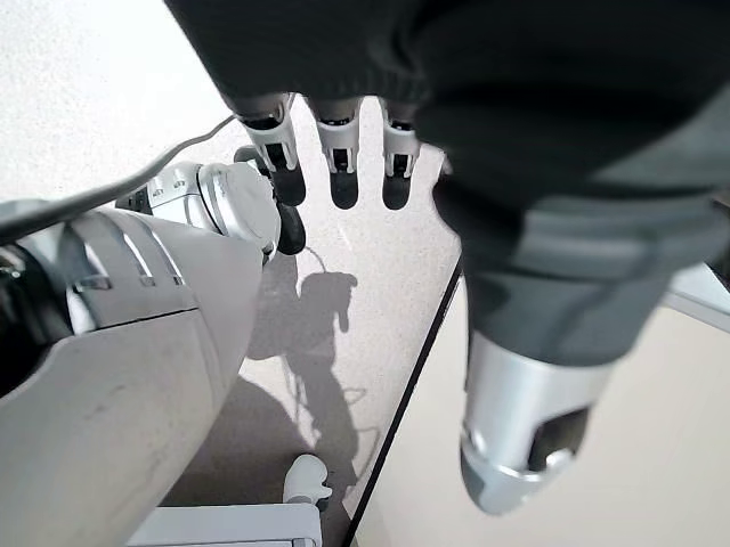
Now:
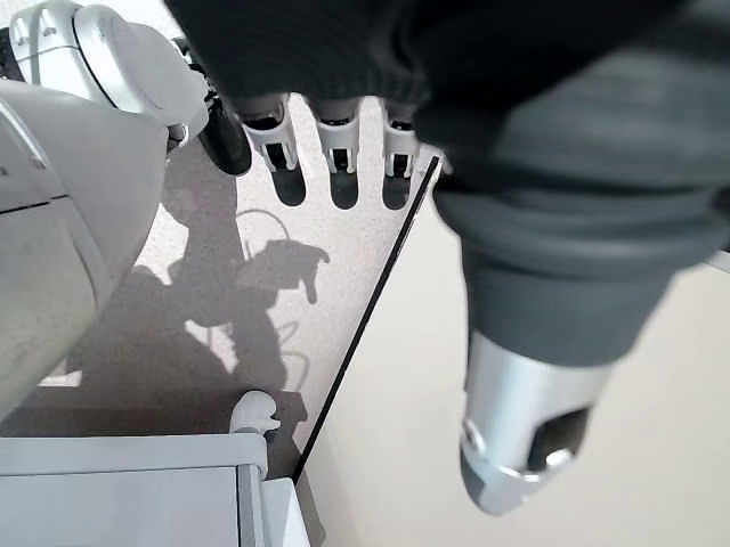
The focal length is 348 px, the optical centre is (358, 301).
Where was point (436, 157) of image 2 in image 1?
hidden
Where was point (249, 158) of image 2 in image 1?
[303, 239]
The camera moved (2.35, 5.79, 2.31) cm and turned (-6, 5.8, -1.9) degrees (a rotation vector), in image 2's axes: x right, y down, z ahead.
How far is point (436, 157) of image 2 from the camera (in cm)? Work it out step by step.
Match in image 1: hidden, so can't triangulate
Estimated depth ≈ 72.3 cm
